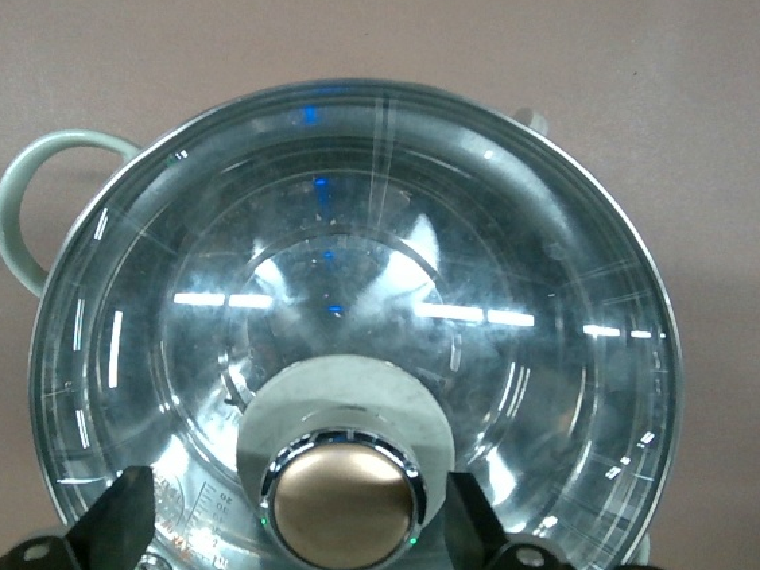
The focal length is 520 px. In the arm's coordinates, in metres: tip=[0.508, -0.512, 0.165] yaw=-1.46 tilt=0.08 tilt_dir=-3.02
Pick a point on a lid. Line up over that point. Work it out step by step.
Lid: pixel (390, 223)
Going straight down, the gripper lands at: (300, 501)
Gap right in the image: about 0.035 m
Gap up in the image: about 0.085 m
Image right, in the arm's axes = (cos(yaw), sin(yaw)) = (cos(-1.46), sin(-1.46)) = (0.111, -0.994)
Image up, in the arm's axes = (-sin(yaw), cos(yaw)) = (0.994, 0.111)
Move = gap right * image right + gap up * image up = 0.035 * (0.111, -0.994) + 0.085 * (0.994, 0.111) = (0.088, -0.025) m
New position = tip + move = (0.508, -0.512) + (0.088, -0.025) = (0.596, -0.537) m
Length of the move = sqrt(0.088^2 + (-0.025)^2) = 0.091 m
Already lined up (within 0.02 m)? 0.091 >= 0.02, so no
